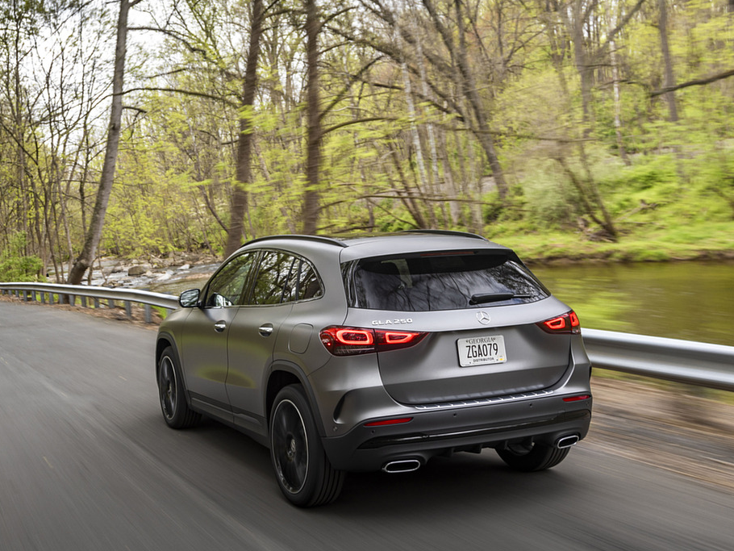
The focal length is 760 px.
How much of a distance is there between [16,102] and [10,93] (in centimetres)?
221

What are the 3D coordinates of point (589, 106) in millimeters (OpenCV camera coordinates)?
(5348, -4059, 18507)

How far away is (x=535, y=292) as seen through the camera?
4.56m

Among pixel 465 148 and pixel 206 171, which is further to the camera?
pixel 206 171

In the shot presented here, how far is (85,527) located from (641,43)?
105ft

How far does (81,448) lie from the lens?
19.9 ft

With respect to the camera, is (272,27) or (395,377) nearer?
(395,377)

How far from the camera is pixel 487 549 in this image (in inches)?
146

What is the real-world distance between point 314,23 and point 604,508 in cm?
1086

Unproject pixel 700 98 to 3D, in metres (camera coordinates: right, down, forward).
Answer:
(10.50, -5.59, 24.30)

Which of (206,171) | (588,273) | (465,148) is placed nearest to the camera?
(588,273)

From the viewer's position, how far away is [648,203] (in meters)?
26.9

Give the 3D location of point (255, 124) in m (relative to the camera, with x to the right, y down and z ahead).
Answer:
(-1.84, -2.48, 12.49)

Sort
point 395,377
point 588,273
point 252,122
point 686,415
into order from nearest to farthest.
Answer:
point 395,377, point 686,415, point 252,122, point 588,273

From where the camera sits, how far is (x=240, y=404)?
524cm

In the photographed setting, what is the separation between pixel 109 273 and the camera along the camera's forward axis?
49216mm

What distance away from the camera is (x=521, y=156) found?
1857cm

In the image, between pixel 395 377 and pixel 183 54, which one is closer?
pixel 395 377

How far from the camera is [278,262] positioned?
17.0ft

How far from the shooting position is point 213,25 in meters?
18.0

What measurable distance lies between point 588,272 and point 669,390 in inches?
566

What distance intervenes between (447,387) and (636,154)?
27.9 m

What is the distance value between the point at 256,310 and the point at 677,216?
23163mm
